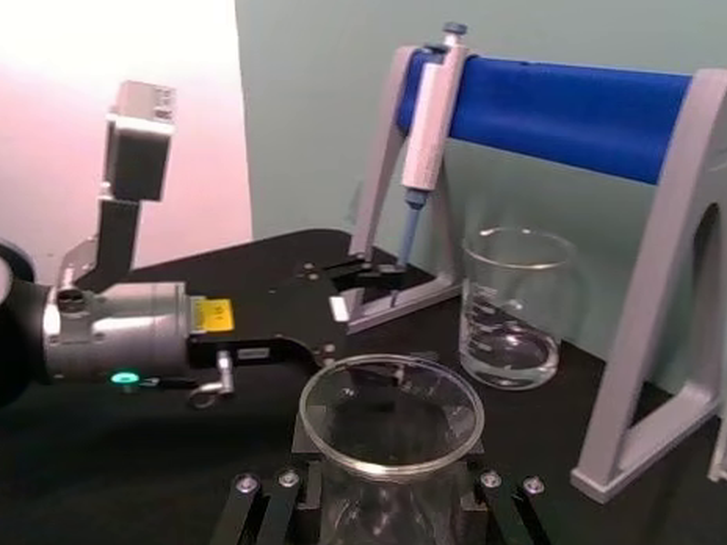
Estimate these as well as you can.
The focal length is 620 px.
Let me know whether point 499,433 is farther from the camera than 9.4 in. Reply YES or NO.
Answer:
YES.
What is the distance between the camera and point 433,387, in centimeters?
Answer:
17.6
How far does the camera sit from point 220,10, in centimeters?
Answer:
98.3
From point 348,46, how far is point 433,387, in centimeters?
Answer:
68.5
